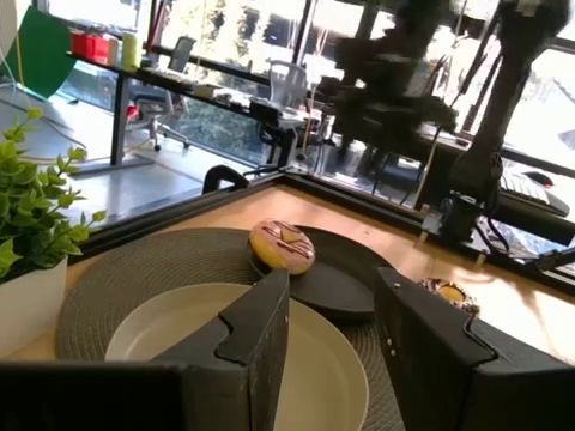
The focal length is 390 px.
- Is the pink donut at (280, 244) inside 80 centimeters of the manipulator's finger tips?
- Yes
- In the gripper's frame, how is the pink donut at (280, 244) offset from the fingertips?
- 3.3 centimeters left, then 12.5 centimeters down, then 31.5 centimeters forward
